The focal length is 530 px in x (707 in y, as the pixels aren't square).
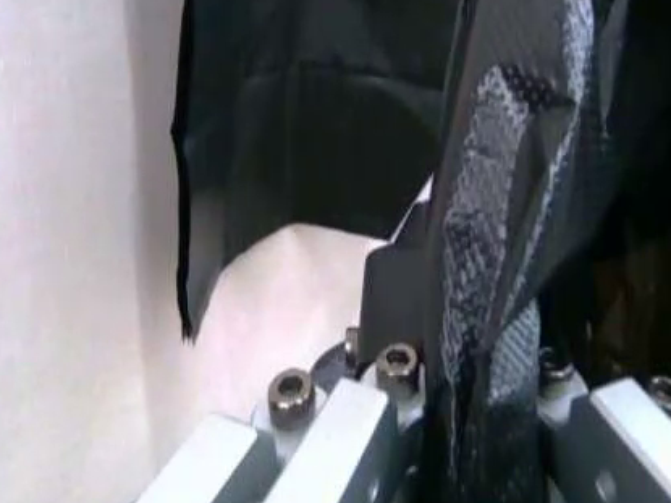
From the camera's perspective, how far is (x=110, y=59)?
351 millimetres

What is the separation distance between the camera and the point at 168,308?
17.37 inches

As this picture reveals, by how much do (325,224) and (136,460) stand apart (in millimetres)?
222

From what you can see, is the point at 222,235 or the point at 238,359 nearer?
the point at 222,235

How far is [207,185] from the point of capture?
0.345 metres

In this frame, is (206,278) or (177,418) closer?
(206,278)

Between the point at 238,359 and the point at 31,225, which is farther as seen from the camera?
the point at 238,359

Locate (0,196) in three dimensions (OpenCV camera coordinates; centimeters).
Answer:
(-19.6, -2.5, 33.1)

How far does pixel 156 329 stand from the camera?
17.22 inches

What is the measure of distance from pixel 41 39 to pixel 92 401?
20.1 centimetres

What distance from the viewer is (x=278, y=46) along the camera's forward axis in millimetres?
390

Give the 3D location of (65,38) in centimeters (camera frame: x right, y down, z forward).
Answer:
(-15.9, -9.6, 32.8)

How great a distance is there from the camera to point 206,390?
0.488 meters

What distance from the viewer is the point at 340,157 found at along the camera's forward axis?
0.469 metres

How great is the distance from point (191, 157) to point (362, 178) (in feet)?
0.637

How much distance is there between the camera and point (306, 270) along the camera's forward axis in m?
0.524

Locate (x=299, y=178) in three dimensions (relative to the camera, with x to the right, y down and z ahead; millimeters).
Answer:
(-30, -48, 468)

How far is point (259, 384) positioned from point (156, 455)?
104 mm

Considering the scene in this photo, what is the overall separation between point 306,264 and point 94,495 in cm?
22.6

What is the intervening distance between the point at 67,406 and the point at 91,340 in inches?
1.54

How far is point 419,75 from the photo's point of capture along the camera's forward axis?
44.0cm
